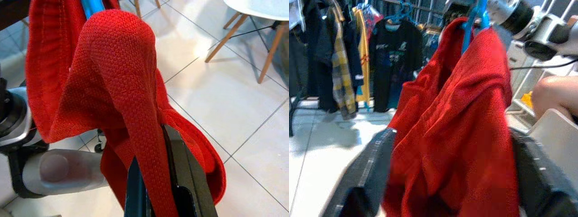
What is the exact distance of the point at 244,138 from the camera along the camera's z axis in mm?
934

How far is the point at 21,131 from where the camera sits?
288 mm

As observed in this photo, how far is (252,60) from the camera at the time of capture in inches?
42.77

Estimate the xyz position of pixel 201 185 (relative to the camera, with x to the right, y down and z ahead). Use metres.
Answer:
(0.021, 0.029, 0.065)

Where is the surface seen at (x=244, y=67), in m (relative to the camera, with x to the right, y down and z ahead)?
(0.593, -0.224, 1.076)

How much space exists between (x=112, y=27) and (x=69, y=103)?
43 mm

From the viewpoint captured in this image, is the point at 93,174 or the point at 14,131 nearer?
the point at 14,131

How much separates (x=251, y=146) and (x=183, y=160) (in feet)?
3.342

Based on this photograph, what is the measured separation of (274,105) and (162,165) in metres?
1.151

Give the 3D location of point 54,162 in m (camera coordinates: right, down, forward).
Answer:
(-0.165, 0.106, 0.336)

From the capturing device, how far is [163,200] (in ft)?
0.201

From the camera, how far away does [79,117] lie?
0.103 meters

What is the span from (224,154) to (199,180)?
95.7 centimetres

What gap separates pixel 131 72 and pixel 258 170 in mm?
1046

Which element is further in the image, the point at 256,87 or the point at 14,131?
the point at 256,87

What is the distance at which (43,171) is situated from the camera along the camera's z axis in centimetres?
31.5

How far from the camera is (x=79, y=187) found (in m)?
0.379

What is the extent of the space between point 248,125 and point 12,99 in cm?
101.7

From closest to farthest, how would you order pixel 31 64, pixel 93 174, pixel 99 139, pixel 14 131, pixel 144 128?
pixel 144 128
pixel 31 64
pixel 14 131
pixel 93 174
pixel 99 139

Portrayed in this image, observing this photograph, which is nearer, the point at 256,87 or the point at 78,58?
the point at 78,58

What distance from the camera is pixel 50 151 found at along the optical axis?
1.108 feet

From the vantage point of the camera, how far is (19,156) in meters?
0.311

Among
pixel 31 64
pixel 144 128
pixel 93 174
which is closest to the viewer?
pixel 144 128
